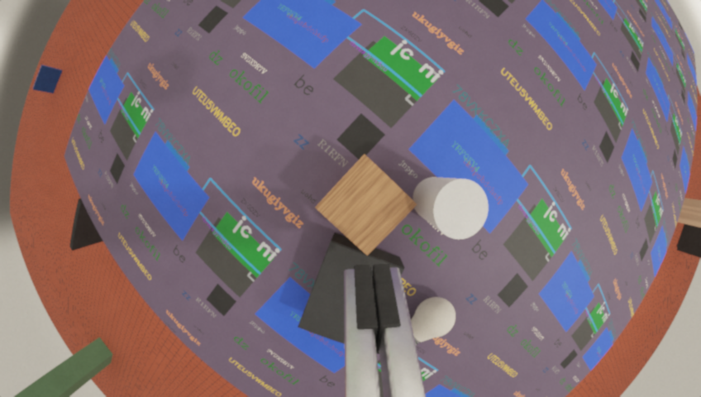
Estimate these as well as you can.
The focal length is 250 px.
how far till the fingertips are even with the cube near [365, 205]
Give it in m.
Approximately 0.036 metres.

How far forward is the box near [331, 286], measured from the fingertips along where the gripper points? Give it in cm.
Approximately 2.8 centimetres.

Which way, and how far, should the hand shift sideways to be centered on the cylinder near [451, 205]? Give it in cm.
Right 4.0 centimetres.

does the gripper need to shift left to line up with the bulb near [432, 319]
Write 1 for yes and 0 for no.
0

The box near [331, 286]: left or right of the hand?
Left.

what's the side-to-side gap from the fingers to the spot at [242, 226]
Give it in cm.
Left 8.8 centimetres.

